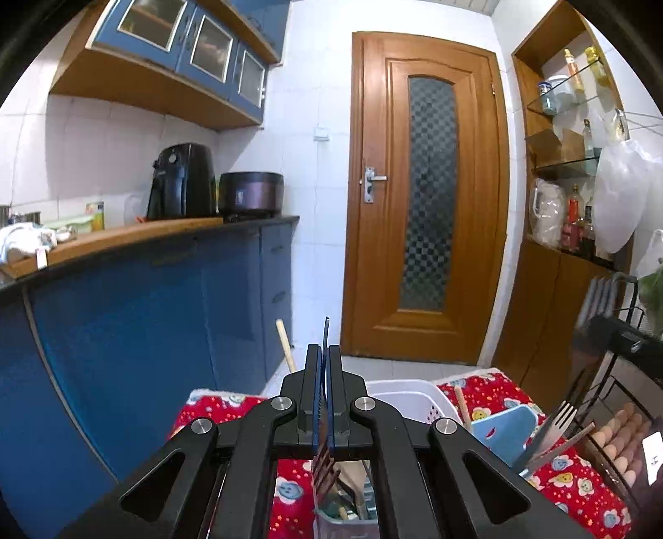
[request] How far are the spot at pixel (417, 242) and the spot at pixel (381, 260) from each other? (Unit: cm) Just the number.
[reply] 21.6
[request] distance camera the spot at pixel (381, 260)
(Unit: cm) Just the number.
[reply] 132.3
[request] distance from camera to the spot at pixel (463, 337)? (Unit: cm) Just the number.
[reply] 133.0
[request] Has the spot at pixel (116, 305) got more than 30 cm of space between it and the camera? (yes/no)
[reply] Yes.
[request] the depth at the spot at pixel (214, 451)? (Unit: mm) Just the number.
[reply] 56
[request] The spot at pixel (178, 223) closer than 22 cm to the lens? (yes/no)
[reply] No.
